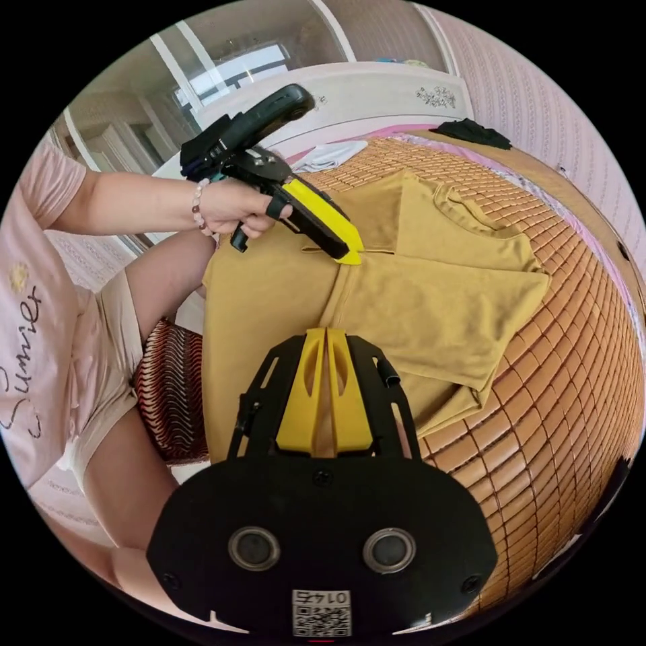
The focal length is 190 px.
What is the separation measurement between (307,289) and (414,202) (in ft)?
0.996

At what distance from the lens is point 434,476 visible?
0.135ft

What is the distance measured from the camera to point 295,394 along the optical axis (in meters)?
0.076

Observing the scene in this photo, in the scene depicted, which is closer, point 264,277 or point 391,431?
point 391,431

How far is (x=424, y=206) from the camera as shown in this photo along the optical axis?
302 mm

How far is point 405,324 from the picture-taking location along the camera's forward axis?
20.4 centimetres

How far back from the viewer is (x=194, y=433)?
0.300 metres

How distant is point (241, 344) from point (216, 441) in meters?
0.143

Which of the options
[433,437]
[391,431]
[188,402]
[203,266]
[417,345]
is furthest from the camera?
[203,266]

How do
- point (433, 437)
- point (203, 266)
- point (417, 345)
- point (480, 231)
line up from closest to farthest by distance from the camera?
point (433, 437)
point (417, 345)
point (480, 231)
point (203, 266)

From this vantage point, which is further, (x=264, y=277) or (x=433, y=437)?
(x=264, y=277)

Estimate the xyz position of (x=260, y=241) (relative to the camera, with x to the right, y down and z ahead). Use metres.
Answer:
(-0.141, -0.193, 0.374)

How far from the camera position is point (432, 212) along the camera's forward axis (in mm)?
290

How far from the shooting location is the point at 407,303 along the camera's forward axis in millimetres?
215

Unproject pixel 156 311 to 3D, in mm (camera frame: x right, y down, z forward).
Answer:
(-440, -48, 378)

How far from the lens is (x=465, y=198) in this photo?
29.0cm

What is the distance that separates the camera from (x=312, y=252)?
302 mm

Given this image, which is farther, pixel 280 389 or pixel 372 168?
pixel 372 168

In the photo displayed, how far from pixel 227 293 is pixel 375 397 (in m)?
0.333

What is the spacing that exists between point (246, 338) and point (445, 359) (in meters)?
0.253

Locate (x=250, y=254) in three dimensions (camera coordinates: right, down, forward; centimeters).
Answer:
(-15.4, -15.6, 35.9)

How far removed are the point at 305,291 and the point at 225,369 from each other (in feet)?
0.530

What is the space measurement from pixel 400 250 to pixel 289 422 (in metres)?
0.284
